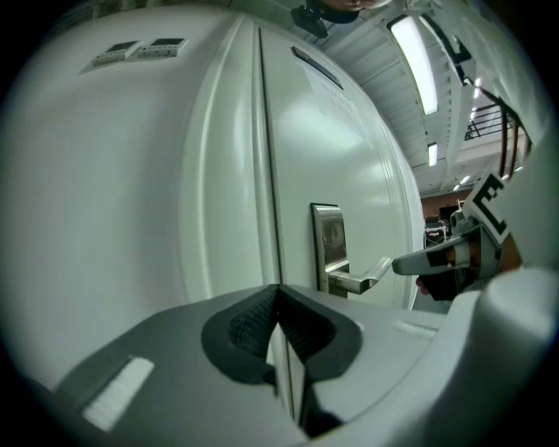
Q: Which one's further back, the spot at pixel column 326, row 133 or the spot at pixel column 361, row 201?
A: The spot at pixel column 361, row 201
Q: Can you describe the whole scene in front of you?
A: Tall white panels fill most of the view, with a silver lever handle and its plate on the right one. A dark-tipped gripper is at the bottom, and another gripper-like device with a black-and-white marker is near the handle on the right. Behind it is an indoor space with bright strip lights on a high ceiling.
Q: I'd like to know the distance between the spot at pixel column 286, row 235 and the spot located at column 349, row 158. I need it in m.
A: 0.274 meters
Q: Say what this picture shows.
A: A wrist-mounted fisheye view shows a gripper with dark fingertips in front of a large white door or cabinet with a metal lever handle.
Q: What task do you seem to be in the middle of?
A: Opening or handling a door
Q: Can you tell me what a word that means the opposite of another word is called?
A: It is called an antonym.
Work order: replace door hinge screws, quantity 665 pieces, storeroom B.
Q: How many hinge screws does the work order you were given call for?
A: The work order calls for 665 pieces.
